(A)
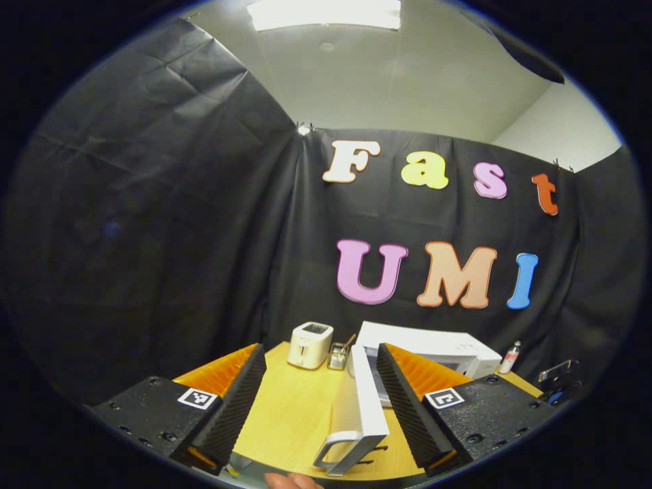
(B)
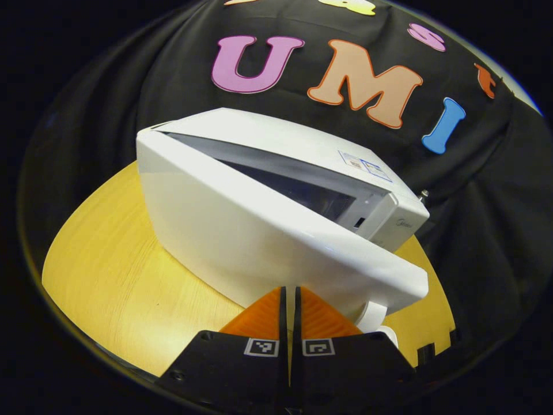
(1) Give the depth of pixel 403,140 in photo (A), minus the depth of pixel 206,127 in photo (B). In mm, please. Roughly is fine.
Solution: 781
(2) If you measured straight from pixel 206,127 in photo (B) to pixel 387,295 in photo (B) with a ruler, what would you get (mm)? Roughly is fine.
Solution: 292
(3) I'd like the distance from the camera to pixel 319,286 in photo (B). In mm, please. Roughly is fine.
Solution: 125
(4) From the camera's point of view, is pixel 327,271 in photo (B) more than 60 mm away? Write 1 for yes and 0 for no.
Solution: 1
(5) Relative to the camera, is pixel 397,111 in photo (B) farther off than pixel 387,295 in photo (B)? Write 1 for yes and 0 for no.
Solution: 1
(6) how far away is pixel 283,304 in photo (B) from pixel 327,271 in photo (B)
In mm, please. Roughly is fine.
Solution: 40
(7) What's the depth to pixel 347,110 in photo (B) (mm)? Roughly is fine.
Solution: 468
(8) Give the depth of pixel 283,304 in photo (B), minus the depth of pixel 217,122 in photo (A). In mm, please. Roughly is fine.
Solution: -470
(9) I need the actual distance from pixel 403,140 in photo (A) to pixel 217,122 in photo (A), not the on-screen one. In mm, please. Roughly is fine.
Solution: 913
